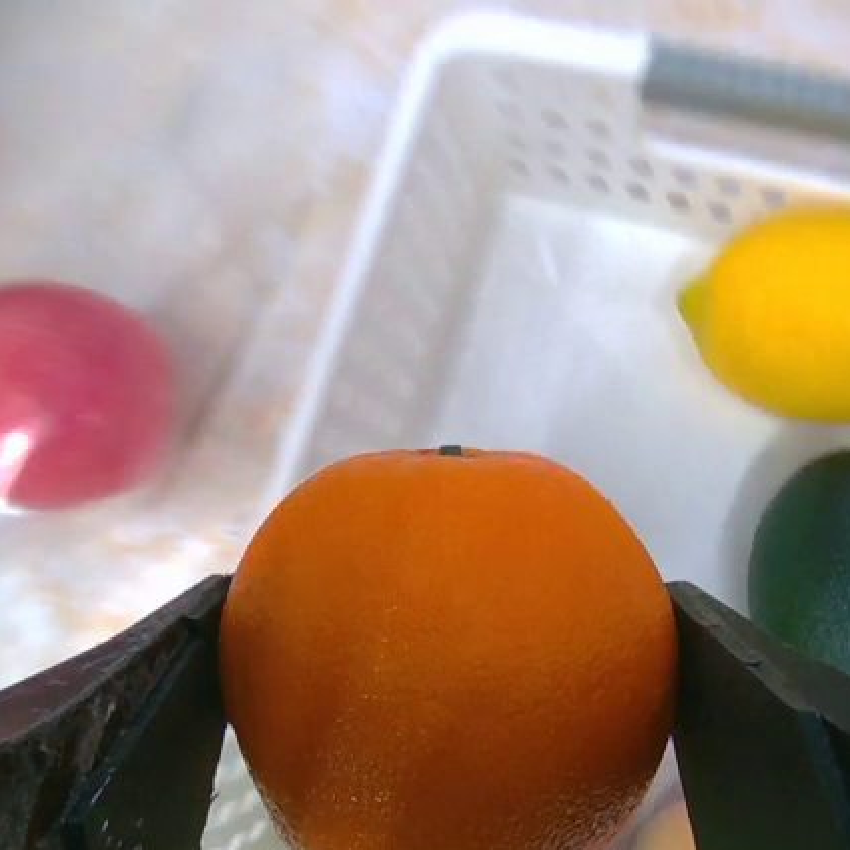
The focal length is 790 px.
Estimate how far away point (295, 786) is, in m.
0.107
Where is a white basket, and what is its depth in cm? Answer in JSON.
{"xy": [560, 179], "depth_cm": 28.2}
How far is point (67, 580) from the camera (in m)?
0.318
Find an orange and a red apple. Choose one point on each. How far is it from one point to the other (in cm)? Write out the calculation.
Orange: pixel (448, 636), depth: about 10.1 cm
Red apple: pixel (57, 371), depth: about 24.7 cm
Gap in the image plane: about 14.1 cm
Depth gap = 24.7 - 10.1 = 14.6 cm
Distance = sqrt(gap in the image plane^2 + depth gap^2) = sqrt(14.1^2 + 14.6^2) = 20.3 cm
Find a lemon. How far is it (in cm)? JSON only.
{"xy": [834, 311], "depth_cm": 22.3}
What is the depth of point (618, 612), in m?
0.111
